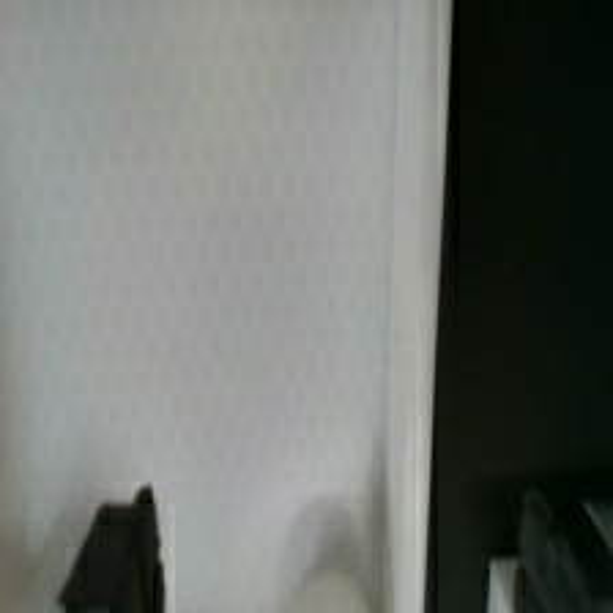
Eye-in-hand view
Taking depth into account, what's the distance between the spot at pixel [441, 570] and the spot at pixel [132, 483]? Measure in m.

I get 0.120 m.

Judging from the image, how far is the spot at pixel [524, 452] from the spot at pixel [474, 272]? Measure in m.

roughly 0.046 m

Depth estimate for the spot at pixel [441, 570], please. Measure in m.

The camera is 0.172 m from the spot at pixel [441, 570].

